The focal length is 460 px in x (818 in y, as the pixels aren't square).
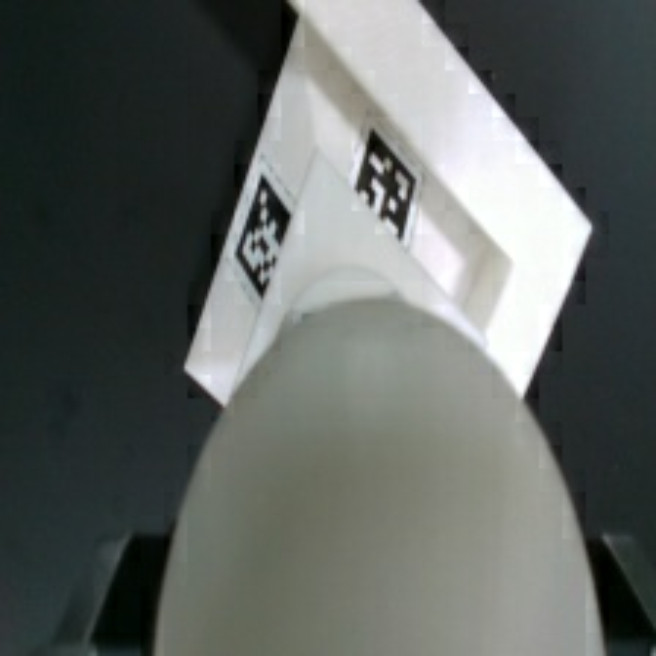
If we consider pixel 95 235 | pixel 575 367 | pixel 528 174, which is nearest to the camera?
pixel 528 174

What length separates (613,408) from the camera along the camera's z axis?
21.0cm

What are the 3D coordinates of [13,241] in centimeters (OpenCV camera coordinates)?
(-12.6, -1.8, 18.2)

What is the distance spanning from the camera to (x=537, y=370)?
0.205 m

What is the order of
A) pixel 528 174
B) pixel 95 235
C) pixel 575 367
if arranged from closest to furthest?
pixel 528 174, pixel 95 235, pixel 575 367

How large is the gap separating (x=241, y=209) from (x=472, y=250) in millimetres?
93

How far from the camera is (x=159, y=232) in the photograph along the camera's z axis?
0.608ft

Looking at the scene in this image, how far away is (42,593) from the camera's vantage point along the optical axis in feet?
0.676

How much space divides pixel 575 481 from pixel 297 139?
15.5cm

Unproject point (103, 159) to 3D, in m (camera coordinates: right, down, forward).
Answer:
(-0.088, -0.036, 0.180)

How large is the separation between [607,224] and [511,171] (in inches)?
2.53

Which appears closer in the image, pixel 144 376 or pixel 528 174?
pixel 528 174

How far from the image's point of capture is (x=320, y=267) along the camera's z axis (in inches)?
5.12

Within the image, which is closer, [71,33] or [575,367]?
[71,33]

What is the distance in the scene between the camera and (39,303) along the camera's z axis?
0.186 m

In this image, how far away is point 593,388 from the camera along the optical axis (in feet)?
0.683

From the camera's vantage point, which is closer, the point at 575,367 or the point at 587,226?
the point at 587,226

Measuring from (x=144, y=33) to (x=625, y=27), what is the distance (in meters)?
0.187

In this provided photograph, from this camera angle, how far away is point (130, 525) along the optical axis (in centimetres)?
20.5

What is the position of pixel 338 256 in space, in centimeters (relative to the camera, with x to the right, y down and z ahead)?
(0.2, -1.1, 13.0)

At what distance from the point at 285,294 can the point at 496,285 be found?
8.8cm

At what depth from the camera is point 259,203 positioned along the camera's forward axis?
0.179 meters
